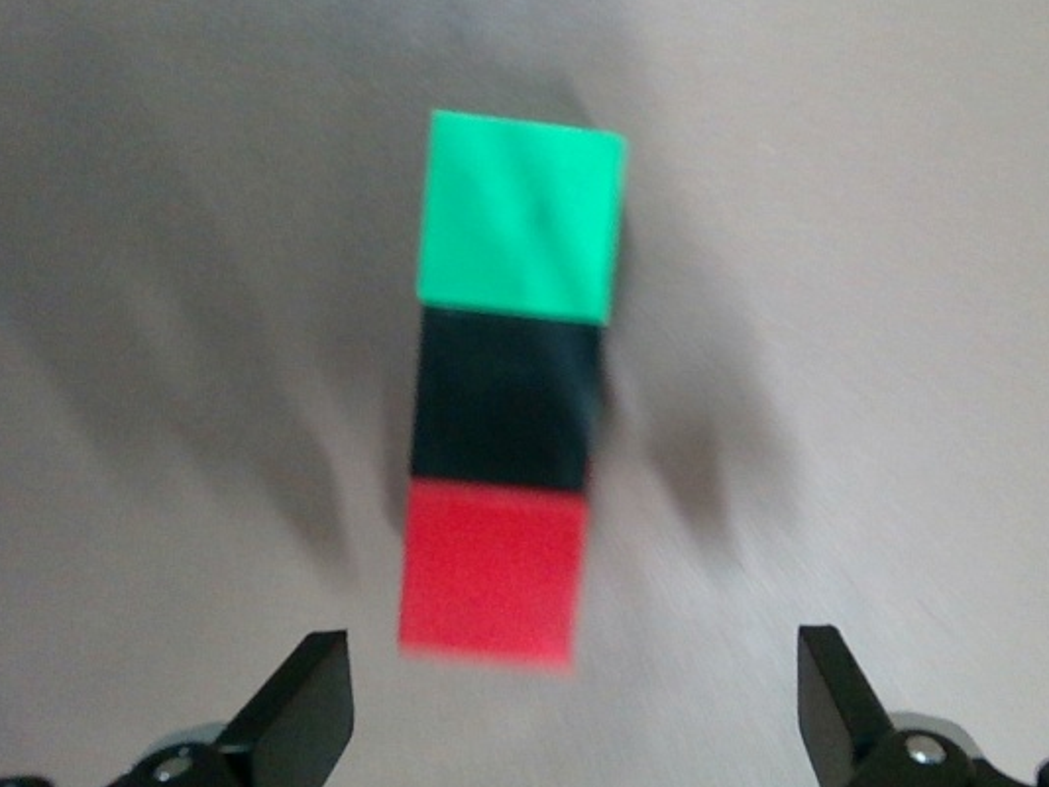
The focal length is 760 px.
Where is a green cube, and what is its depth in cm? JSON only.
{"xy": [523, 214], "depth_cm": 13.8}
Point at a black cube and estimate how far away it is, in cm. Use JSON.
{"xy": [503, 401], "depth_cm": 14.3}
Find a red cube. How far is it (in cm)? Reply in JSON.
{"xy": [494, 568], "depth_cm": 14.5}
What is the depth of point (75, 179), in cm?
17.1
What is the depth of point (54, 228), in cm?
17.2
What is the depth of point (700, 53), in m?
0.174
